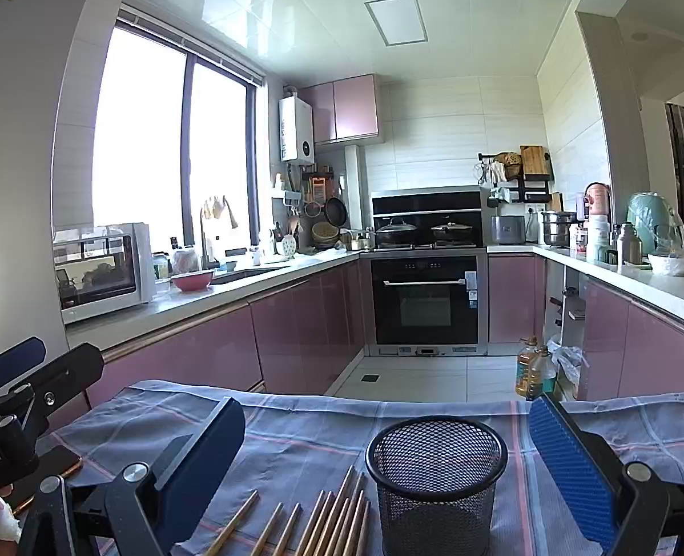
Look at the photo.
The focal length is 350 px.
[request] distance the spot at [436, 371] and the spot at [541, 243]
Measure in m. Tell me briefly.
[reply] Looks like 1.17 meters.
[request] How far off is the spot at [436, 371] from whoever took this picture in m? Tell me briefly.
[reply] Maybe 2.20 meters.
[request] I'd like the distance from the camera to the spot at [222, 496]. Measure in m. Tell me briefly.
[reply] Approximately 0.28 meters.
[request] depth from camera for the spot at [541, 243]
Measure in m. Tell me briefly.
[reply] Looks like 2.16 meters.
